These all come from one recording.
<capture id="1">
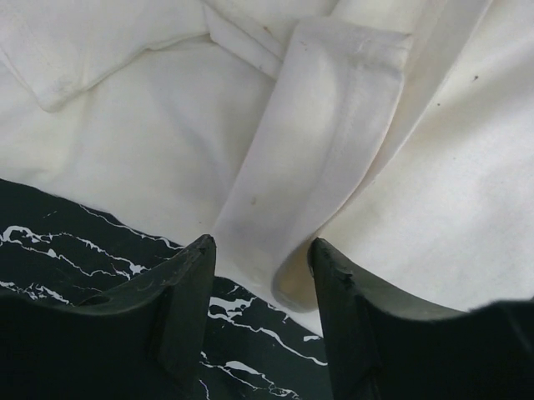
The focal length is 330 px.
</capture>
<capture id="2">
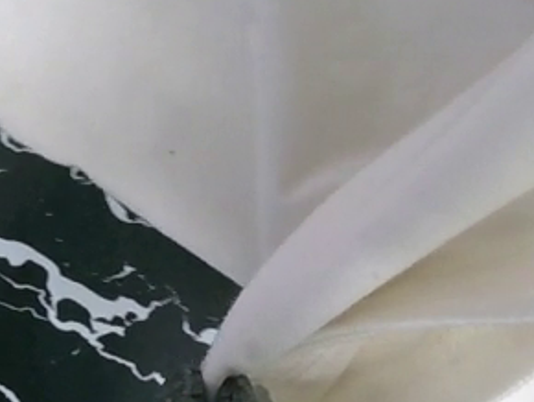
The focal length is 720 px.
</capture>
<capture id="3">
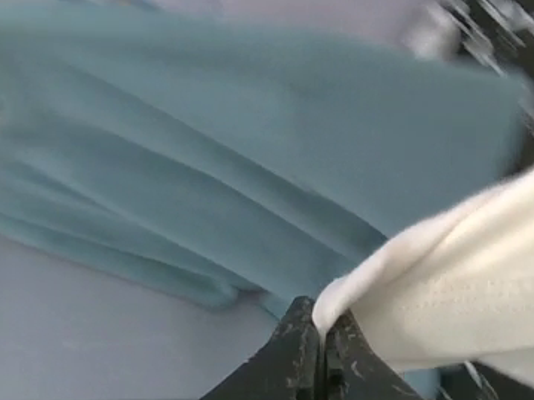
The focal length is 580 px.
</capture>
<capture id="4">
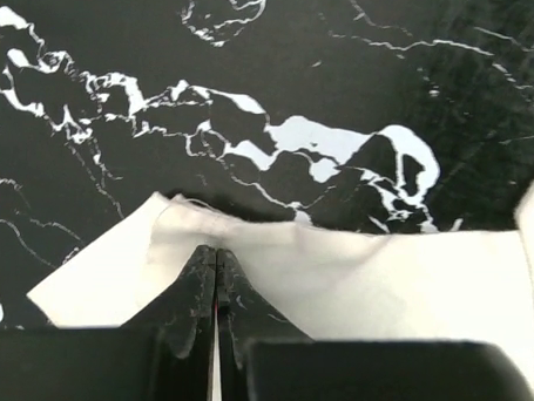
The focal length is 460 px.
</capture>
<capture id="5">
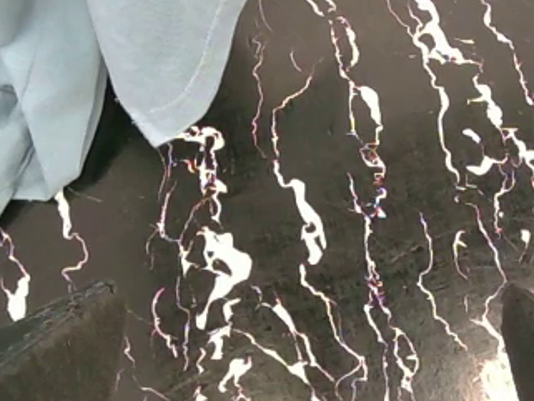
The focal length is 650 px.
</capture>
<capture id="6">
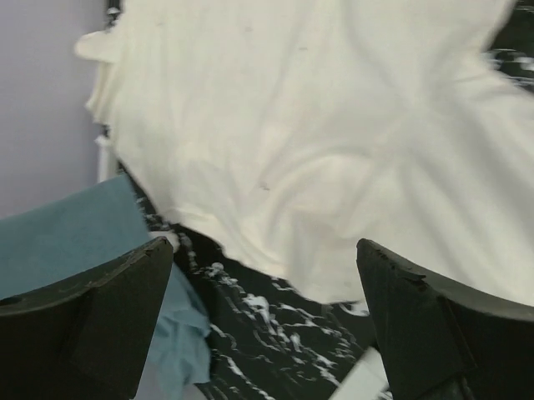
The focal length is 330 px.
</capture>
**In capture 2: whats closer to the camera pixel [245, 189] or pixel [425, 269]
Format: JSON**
{"estimate": "pixel [425, 269]"}

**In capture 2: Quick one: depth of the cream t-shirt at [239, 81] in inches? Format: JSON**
{"estimate_in": 6.5}

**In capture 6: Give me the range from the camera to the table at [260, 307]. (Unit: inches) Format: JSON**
{"estimate_in": 15.8}

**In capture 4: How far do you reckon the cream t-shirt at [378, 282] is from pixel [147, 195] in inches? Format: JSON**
{"estimate_in": 3.5}

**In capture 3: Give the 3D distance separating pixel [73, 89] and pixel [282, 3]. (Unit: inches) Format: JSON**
{"estimate_in": 12.8}

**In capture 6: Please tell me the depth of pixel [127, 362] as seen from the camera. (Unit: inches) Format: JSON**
{"estimate_in": 4.0}

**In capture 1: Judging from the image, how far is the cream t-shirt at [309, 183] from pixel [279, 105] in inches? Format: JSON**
{"estimate_in": 1.4}

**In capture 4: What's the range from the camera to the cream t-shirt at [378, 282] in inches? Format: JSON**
{"estimate_in": 5.0}

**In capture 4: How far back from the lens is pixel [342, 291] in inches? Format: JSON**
{"estimate_in": 5.2}

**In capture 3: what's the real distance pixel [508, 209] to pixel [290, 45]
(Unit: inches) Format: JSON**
{"estimate_in": 8.1}

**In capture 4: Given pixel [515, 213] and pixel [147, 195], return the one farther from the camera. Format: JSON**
{"estimate": "pixel [147, 195]"}

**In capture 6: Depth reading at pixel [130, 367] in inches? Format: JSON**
{"estimate_in": 4.1}

